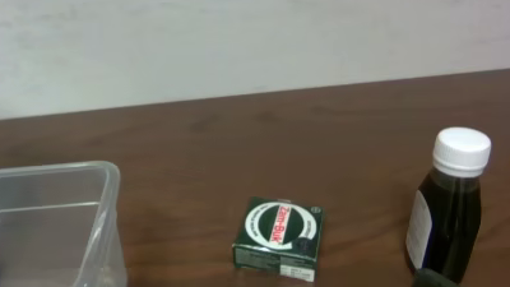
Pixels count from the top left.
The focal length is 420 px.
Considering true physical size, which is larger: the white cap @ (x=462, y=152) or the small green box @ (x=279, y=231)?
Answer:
the small green box
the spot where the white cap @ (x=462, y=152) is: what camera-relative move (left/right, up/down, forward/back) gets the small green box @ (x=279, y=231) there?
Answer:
3.8 inches right / 2.4 inches up / 2.9 inches back
